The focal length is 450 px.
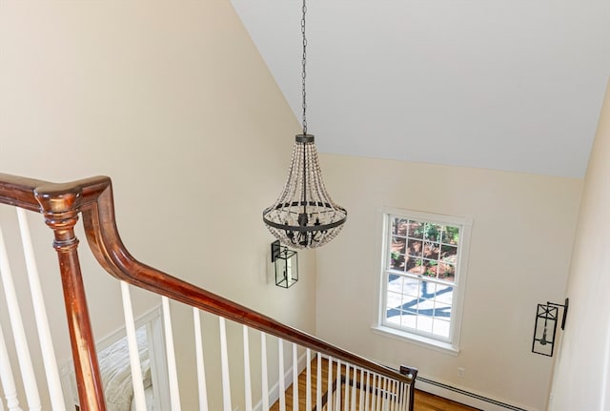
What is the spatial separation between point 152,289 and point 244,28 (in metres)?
3.54

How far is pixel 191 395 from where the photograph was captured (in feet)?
13.0

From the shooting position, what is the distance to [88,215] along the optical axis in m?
0.92

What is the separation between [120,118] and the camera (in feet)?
10.0

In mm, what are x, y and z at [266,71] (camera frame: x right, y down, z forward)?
(-394, -1371, 4547)

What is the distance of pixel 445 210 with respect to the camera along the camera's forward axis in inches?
199

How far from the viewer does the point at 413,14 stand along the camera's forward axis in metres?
3.36

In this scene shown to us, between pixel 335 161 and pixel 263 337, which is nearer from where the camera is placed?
pixel 263 337

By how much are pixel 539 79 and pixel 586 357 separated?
2347 millimetres

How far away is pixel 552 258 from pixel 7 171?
4.78 metres

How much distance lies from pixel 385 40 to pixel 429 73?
1.60ft

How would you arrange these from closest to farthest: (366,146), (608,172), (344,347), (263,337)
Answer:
(263,337) → (608,172) → (366,146) → (344,347)

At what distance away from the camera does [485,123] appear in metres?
4.15

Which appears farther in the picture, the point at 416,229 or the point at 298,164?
the point at 416,229

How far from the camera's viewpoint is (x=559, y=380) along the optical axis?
3371 millimetres

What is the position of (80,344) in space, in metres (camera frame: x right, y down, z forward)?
(-0.47, 0.29, 0.94)

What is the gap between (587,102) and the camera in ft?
11.6

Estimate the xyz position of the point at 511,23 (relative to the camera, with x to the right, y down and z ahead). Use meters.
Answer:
(1.45, -1.28, 3.12)

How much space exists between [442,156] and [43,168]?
3761mm

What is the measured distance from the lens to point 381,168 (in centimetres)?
532

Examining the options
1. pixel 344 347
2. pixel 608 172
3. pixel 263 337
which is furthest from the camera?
pixel 344 347

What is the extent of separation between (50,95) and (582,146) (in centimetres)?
422

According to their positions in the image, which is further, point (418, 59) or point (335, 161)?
point (335, 161)
